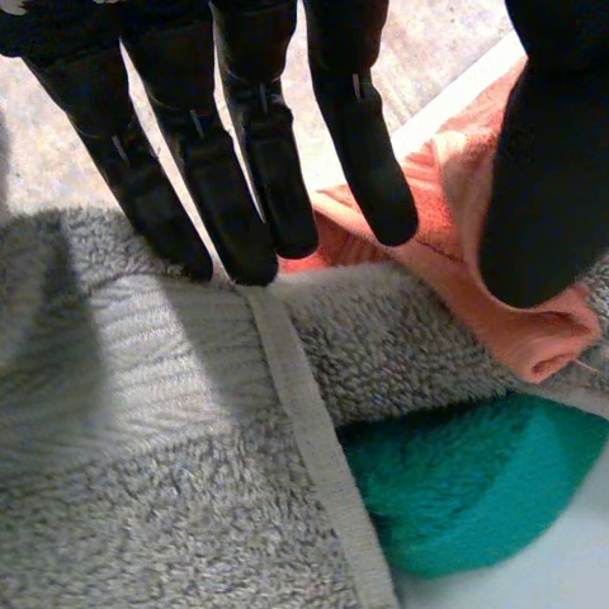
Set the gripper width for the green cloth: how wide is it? That'd be about 3.5 centimeters.
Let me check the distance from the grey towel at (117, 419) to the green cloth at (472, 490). roughly 7.6 centimeters
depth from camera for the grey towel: Somewhere near 10.1 centimeters.
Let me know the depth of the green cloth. About 10.8 centimeters.
